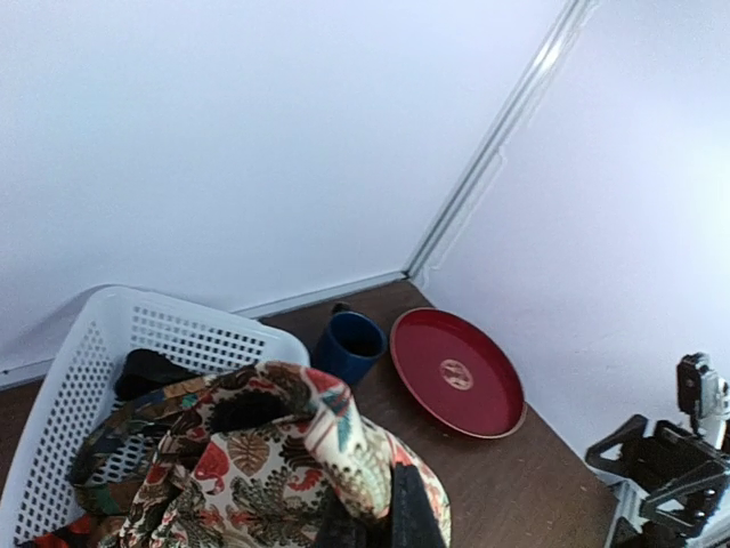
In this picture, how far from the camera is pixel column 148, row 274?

42.0 centimeters.

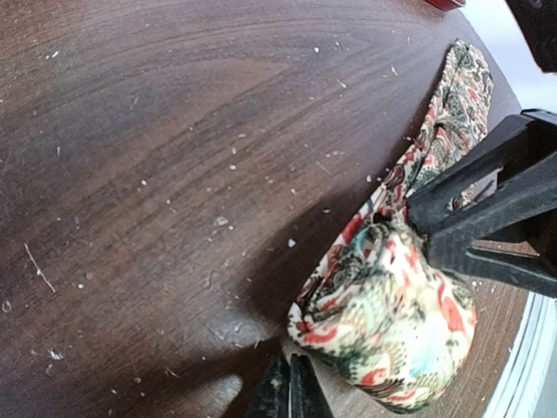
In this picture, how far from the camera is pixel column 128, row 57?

9.5 centimeters.

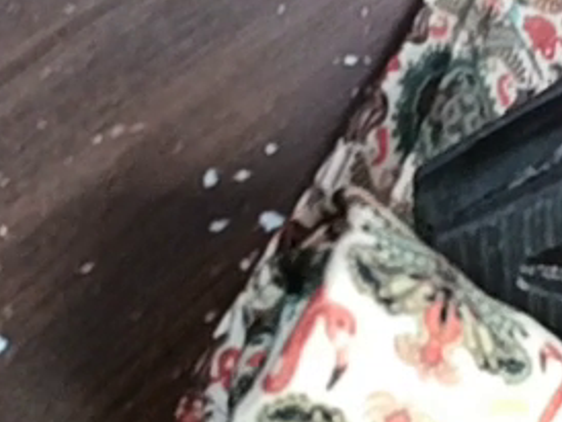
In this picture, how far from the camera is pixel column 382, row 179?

15.9 centimeters.

